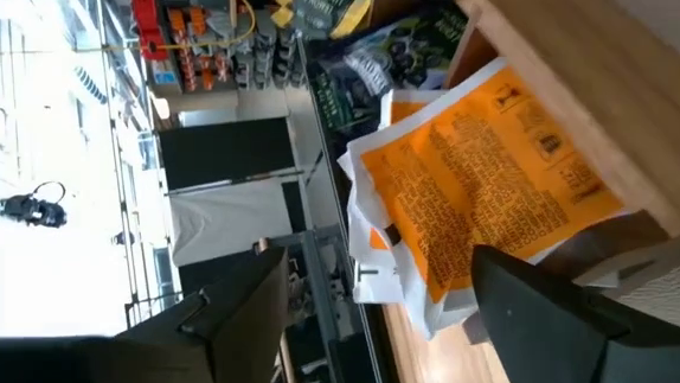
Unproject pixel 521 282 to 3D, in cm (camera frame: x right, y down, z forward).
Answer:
(3.8, 1.9, 7.9)

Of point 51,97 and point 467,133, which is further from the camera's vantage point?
point 51,97

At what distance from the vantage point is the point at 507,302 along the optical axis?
0.281ft

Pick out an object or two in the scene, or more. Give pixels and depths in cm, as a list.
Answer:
- yellow-green packet (321, 5): 20.6 cm
- orange tea packet (487, 176): 11.5 cm
- orange packet stand dark packets (380, 58): 17.5 cm

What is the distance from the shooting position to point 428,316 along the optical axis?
0.375 feet

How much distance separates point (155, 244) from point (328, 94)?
4.722m

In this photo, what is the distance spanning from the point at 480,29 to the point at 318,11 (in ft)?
0.354

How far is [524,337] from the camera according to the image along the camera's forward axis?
79 millimetres

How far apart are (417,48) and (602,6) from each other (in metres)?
0.071

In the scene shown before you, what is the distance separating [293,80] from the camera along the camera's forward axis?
135.73 inches

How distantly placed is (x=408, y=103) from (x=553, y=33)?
2.09 inches

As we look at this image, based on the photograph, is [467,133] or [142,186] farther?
[142,186]

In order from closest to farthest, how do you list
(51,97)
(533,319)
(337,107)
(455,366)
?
(533,319) < (337,107) < (455,366) < (51,97)

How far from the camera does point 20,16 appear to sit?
3.904m

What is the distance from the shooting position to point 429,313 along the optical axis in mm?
114

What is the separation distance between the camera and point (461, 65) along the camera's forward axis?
0.135 m

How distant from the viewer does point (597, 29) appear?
13.0cm

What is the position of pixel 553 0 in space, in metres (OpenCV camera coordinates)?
(0.077, -0.069, 0.137)
